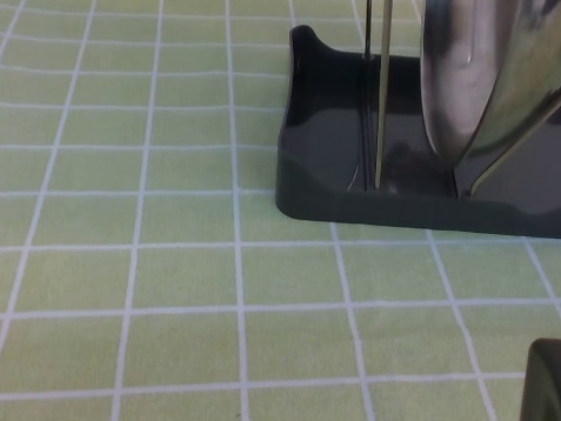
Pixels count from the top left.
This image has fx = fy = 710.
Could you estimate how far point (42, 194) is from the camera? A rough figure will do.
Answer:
roughly 0.38 m
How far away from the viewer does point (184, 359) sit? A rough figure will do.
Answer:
roughly 0.30 m
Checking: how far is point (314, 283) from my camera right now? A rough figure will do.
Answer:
roughly 0.34 m
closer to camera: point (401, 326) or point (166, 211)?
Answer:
point (401, 326)
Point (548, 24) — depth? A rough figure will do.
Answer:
roughly 0.26 m
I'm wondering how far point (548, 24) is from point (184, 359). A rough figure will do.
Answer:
roughly 0.20 m
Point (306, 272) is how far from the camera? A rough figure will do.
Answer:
roughly 0.34 m
